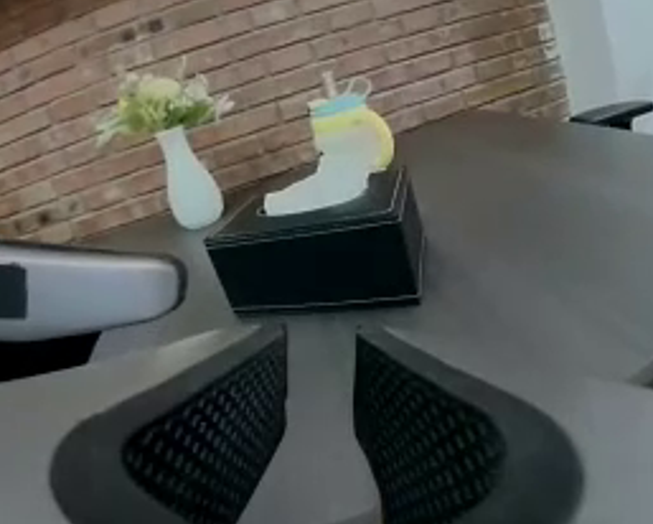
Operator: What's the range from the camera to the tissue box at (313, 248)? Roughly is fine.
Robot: Around 14 in.
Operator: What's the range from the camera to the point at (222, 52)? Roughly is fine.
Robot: Around 31 in.
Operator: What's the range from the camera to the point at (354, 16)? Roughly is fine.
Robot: Around 31 in.
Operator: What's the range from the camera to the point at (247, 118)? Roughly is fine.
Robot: Around 34 in.
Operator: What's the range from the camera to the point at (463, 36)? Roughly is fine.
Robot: Around 34 in.
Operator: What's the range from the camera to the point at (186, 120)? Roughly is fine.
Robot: Around 26 in.
